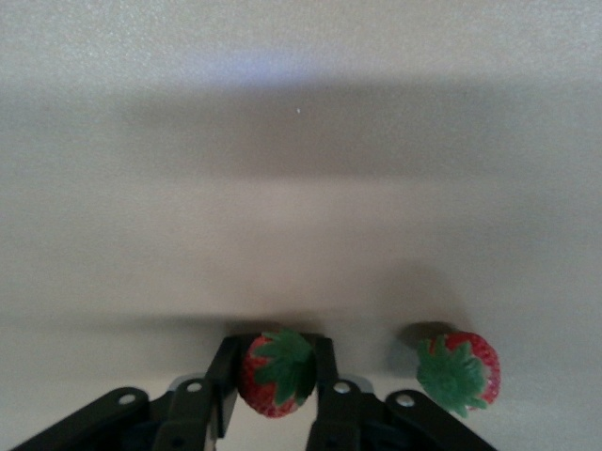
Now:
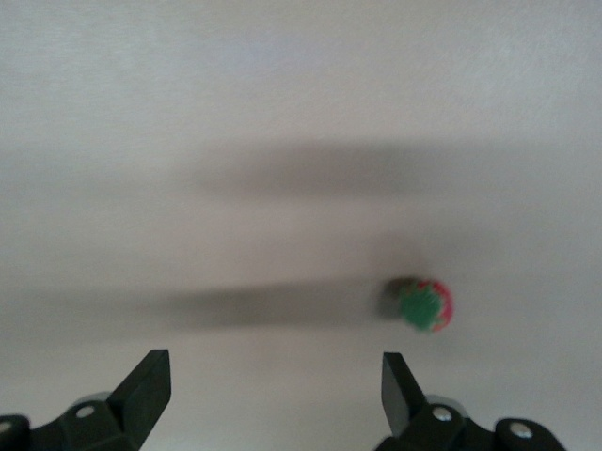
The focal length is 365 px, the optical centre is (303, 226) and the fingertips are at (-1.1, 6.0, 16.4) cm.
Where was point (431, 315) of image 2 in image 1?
[467, 395]
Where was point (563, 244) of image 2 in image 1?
out of view
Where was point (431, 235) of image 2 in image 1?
[473, 267]
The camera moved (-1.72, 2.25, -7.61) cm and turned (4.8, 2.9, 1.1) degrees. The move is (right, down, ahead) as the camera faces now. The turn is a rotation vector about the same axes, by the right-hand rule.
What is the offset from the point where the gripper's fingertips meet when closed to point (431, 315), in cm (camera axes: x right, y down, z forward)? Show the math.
Match in image 1: (467, 395)
Lens distortion: small
Without the rotation = (467, 395) rotated by (-4.8, -2.9, -1.1) degrees = (455, 426)
Disparity in y = 426 - 315 = 111 px
Pixels from centre = 426 - 226 = 200 px
Depth = (focal length · move down - pixels from centre · move ahead) / disparity = (365 · 2.25 - 200 · (-7.61)) / 111 = (821.25 - (-1522)) / 111 = 2343.25 / 111 = 21.1 cm
Right of the camera = (x - centre x) · depth / focal length = (431 - 303) · 21.1 / 365 = 7.4 cm
Down from the camera = (y - centre y) · depth / focal length = (315 - 226) · 21.1 / 365 = 5.1 cm
Offset = (right, down, depth) - fingertips = (7.4, 5.1, 21.1) - (-1.1, 6.0, 16.4) = (8.5, -0.9, 4.7) cm
Between the fingers? no
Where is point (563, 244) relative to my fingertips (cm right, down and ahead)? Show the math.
Match in image 1: out of view, so can't triangulate
Estimated depth ≈ 23.2 cm
Right of the camera ≈ 16.8 cm
Down from the camera ≈ 1.1 cm
Offset = (right, down, depth) - fingertips = (16.8, 1.1, 23.2) - (-1.1, 6.0, 16.4) = (17.9, -4.9, 6.8) cm
Between the fingers? no
